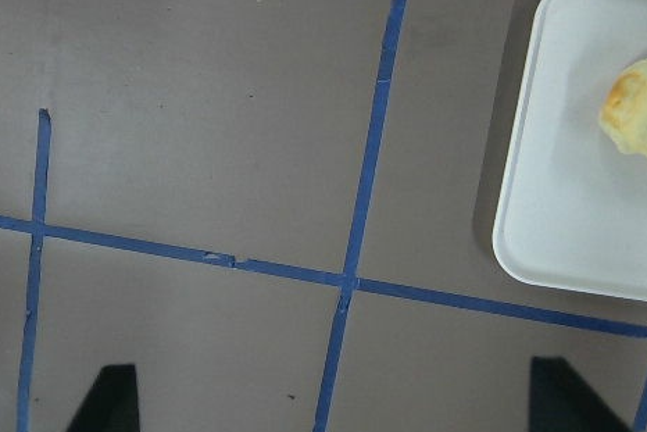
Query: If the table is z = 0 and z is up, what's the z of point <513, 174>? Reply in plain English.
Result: Measured up from the table, point <513, 174> is at 0.000 meters.
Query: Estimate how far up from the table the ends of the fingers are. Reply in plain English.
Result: The tool tip's height over the table is 0.319 meters.
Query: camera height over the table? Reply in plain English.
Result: The lens's height over the table is 0.465 meters.
